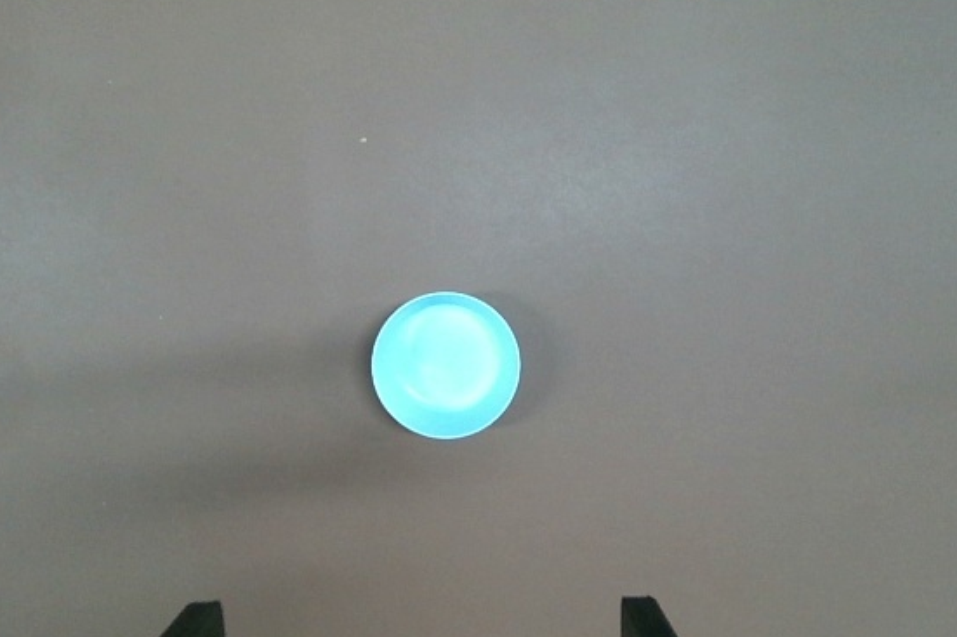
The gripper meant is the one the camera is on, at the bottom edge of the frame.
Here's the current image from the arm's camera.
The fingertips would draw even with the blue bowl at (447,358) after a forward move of 426 millimeters.
